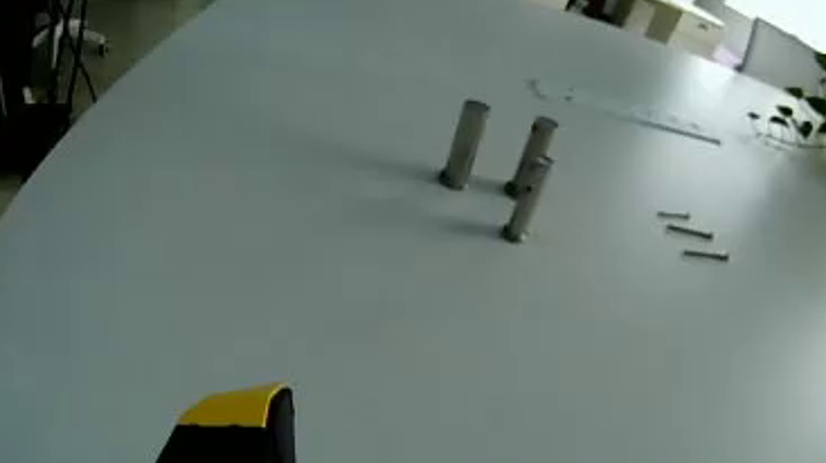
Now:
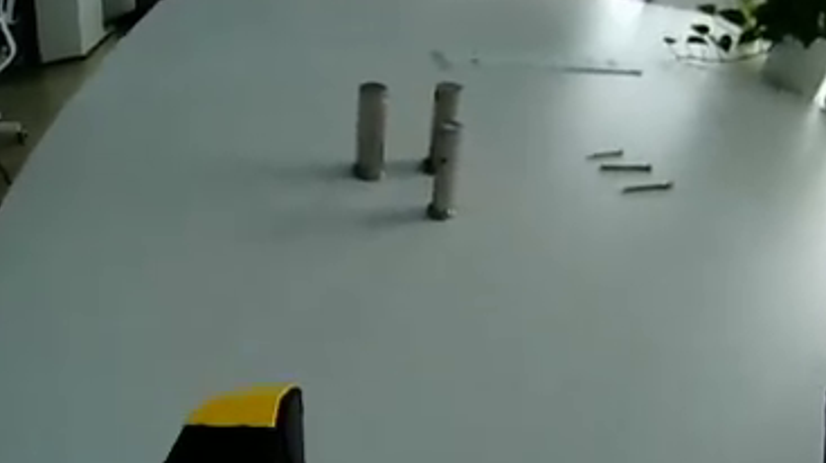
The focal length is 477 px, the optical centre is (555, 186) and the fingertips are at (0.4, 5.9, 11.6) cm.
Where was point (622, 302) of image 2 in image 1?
[664, 358]
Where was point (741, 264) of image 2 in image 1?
[780, 346]
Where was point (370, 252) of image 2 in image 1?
[432, 262]
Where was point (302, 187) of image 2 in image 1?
[382, 184]
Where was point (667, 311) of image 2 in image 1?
[704, 375]
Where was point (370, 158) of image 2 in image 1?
[458, 169]
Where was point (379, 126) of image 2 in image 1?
[474, 143]
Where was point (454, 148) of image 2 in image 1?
[541, 180]
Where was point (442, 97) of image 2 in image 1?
[538, 131]
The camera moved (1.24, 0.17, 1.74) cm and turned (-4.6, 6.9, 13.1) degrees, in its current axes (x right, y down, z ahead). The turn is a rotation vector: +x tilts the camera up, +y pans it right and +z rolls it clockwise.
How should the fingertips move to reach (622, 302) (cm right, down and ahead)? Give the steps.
Match in image 1: (664, 358)
Lens distortion: too large to triangulate
Depth by eye ≈ 27.5 cm
Right of the camera ≈ 4.0 cm
Down from the camera ≈ 6.9 cm
Offset = (right, down, depth) − fingertips = (4.0, 6.9, 27.5) − (0.4, 5.9, 11.6) = (3.6, 1.0, 15.9) cm
Between the fingers? no
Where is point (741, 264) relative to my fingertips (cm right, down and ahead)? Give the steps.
Match in image 1: (780, 346)
Lens distortion: too large to triangulate
Depth by eye ≈ 33.3 cm
Right of the camera ≈ 13.9 cm
Down from the camera ≈ 5.8 cm
Offset = (right, down, depth) − fingertips = (13.9, 5.8, 33.3) − (0.4, 5.9, 11.6) = (13.5, -0.1, 21.7) cm
Between the fingers? no
